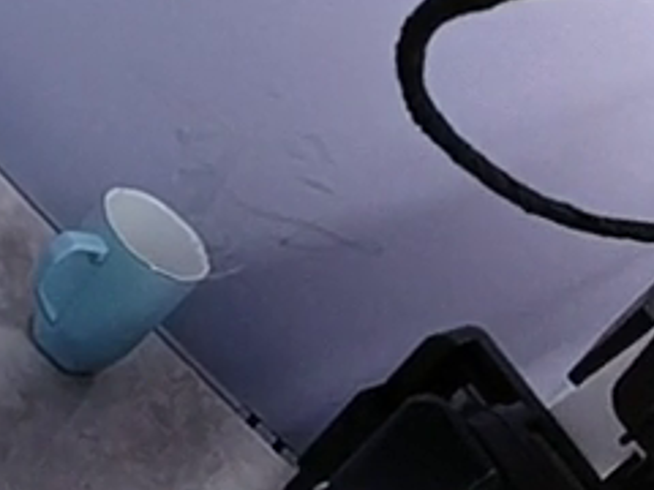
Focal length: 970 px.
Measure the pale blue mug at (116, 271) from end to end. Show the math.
True size ≈ 12.8 cm
Edges: (40, 347), (175, 213)
Apparent size = √((175 - 40)² + (347 - 213)²) = 190 px
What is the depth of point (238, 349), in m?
0.819
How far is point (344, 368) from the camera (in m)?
0.787
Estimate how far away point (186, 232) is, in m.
0.647
